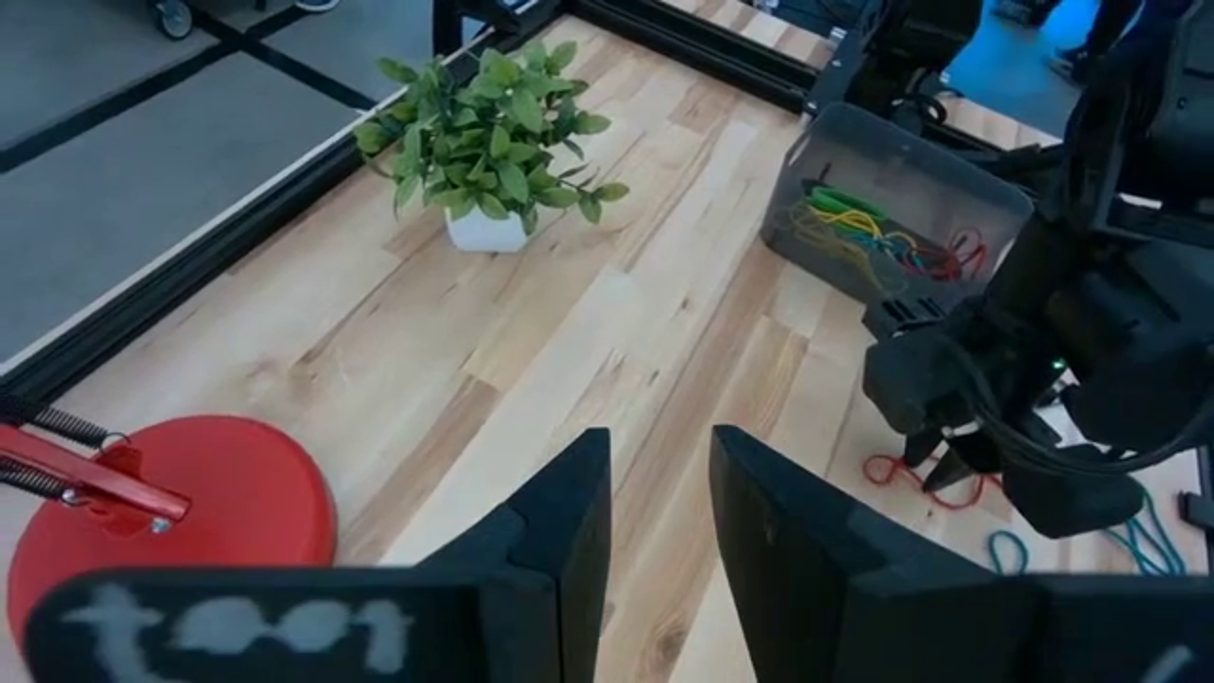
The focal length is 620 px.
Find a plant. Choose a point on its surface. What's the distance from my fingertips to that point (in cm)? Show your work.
Where the fingertips would meet: pixel (667, 455), depth ≈ 11.0 cm
Plant: pixel (478, 131), depth ≈ 38.8 cm
Ahead = object depth − fingertip depth = 38.8 − 11.0 = 27.8 cm
Right of the fingertips ≈ -9.3 cm
Down from the fingertips ≈ -15.6 cm
Distance = √(ahead² + right² + down²) = √(27.8² + (-9.3)² + (-15.6)²) = 33.2 cm
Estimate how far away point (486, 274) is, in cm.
48.5
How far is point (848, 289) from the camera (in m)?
0.53
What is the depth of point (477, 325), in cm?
45.7
